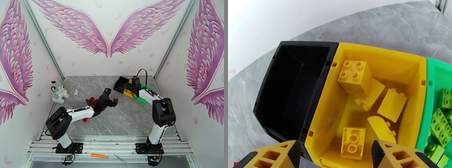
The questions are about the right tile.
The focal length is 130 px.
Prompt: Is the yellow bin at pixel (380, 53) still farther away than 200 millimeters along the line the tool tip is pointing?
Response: Nope.

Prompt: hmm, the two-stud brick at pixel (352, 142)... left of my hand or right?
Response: Right.

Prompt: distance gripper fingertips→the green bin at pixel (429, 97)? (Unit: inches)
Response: About 4.3 inches.

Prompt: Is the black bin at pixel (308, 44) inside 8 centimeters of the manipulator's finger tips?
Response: Nope.

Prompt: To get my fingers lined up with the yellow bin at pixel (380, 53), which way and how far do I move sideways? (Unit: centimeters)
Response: Right: 5.3 centimeters.

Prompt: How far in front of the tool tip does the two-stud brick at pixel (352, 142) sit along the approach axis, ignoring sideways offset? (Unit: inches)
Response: About 1.9 inches.

